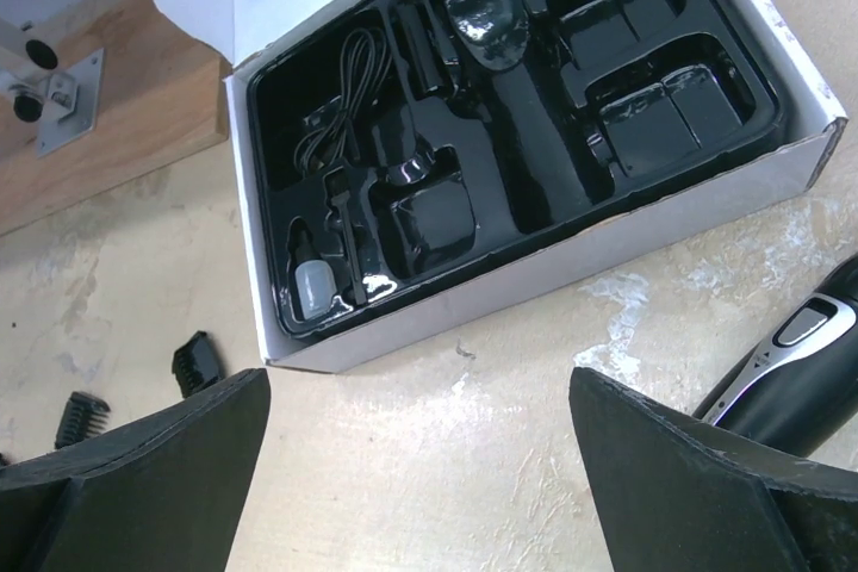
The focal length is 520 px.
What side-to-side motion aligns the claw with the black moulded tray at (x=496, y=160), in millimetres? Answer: 38 millimetres to the right, roughly.
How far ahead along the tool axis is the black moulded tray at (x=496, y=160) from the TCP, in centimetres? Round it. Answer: Around 14 centimetres to go.
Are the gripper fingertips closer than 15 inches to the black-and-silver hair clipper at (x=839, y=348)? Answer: yes
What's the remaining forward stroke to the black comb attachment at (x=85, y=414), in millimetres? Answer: 134 millimetres ahead.
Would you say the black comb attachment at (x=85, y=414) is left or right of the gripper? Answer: From what I can see, left.
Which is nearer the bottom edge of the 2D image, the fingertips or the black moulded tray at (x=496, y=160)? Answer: The fingertips are closer to the bottom edge than the black moulded tray at (x=496, y=160).
